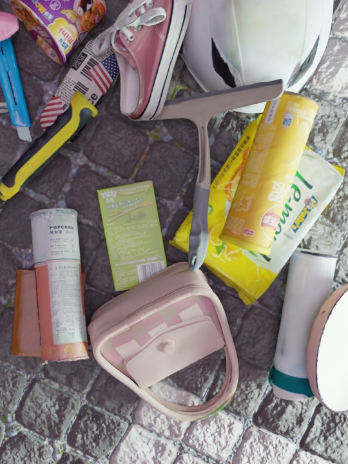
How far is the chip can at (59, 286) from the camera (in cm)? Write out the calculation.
Edges: (53, 208), (65, 361)
Real size parallel to the image plane: about 22.0 cm
Apparent size = sqrt((65 - 53)^2 + (361 - 208)^2) = 153 px
Focal length: about 590 px
Depth = focal length * real size / apparent size = 590 * 22.0 / 153 = 84.8 cm
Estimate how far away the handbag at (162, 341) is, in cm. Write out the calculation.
Edges: (136, 285), (209, 415)
Real size parallel to the image plane: about 22.1 cm
Apparent size = sqrt((209 - 136)^2 + (415 - 285)^2) = 149 px
Depth = focal length * real size / apparent size = 590 * 22.1 / 149 = 87.5 cm
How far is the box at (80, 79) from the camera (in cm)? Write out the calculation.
Edges: (96, 56), (44, 130)
Real size parallel to the image plane: about 13.3 cm
Apparent size = sqrt((96 - 44)^2 + (130 - 56)^2) = 90 px
Depth = focal length * real size / apparent size = 590 * 13.3 / 90 = 87.2 cm
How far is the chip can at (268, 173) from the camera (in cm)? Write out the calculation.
Edges: (296, 93), (243, 248)
Real size parallel to the image plane: about 22.1 cm
Apparent size = sqrt((296 - 243)^2 + (248 - 93)^2) = 164 px
Depth = focal length * real size / apparent size = 590 * 22.1 / 164 = 79.5 cm
